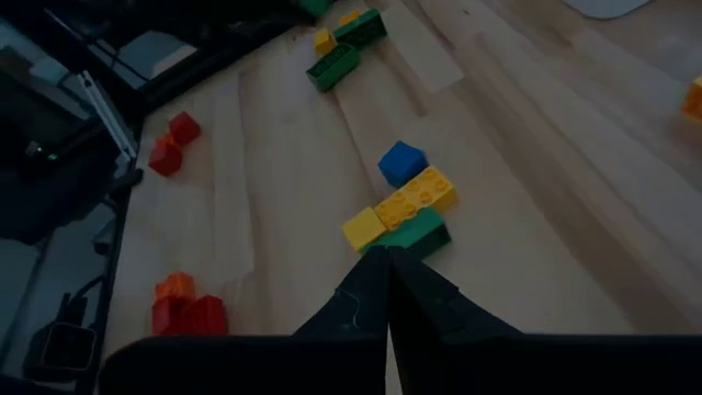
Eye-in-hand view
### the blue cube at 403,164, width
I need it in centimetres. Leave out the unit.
3.6

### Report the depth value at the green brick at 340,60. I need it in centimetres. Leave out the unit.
43.9

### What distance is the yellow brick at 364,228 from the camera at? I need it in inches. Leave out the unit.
11.2

